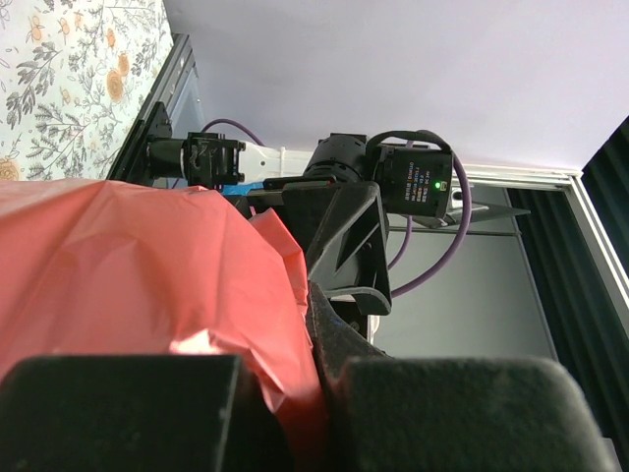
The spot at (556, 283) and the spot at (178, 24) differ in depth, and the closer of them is the spot at (178, 24).
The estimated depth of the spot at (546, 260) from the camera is 3.05 m.
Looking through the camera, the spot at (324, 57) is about 0.77 m away.
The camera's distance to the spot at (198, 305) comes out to 0.07 m.
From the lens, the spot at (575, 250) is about 2.86 m away.
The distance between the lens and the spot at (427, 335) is 2.84 m.
